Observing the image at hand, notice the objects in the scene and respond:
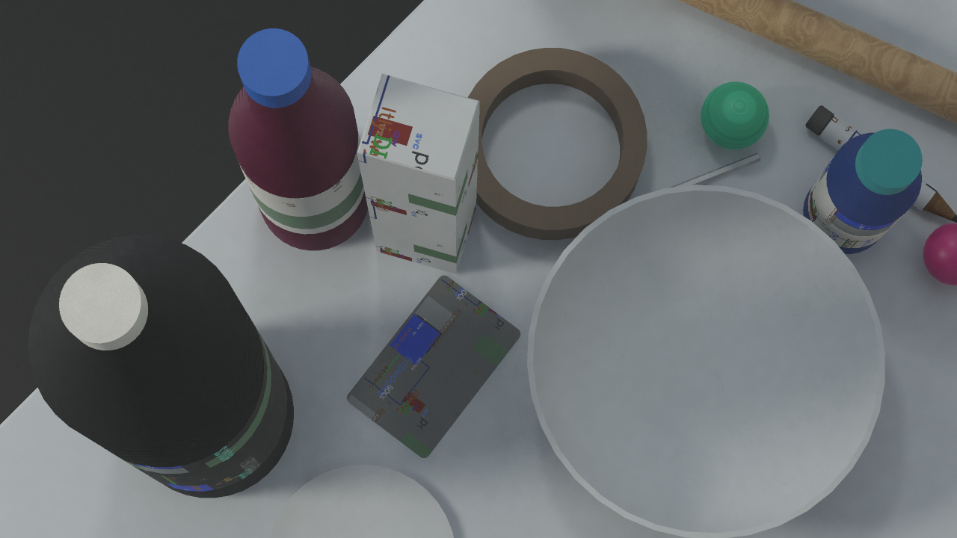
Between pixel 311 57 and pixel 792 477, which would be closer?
pixel 792 477

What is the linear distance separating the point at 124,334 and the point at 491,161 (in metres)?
0.373

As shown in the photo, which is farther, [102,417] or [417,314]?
[417,314]

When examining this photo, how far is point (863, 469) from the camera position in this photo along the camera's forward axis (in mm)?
984

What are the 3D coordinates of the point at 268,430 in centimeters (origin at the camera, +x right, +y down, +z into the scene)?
(-10.1, 7.8, 89.6)

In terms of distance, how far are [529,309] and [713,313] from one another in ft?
0.323

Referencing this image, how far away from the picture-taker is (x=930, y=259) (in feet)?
3.230

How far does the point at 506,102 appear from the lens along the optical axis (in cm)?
102.4

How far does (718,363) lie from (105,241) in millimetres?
365

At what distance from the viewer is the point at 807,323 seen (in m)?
0.985

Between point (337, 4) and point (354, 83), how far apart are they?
0.672 meters

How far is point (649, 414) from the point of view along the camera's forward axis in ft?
3.231

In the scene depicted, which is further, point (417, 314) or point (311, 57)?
point (311, 57)

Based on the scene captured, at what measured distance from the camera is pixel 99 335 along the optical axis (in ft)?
2.230

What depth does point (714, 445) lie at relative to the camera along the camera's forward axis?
0.981m

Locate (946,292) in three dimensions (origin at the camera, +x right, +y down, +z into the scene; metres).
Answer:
(0.253, 0.013, 1.004)

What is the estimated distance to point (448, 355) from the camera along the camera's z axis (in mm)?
994
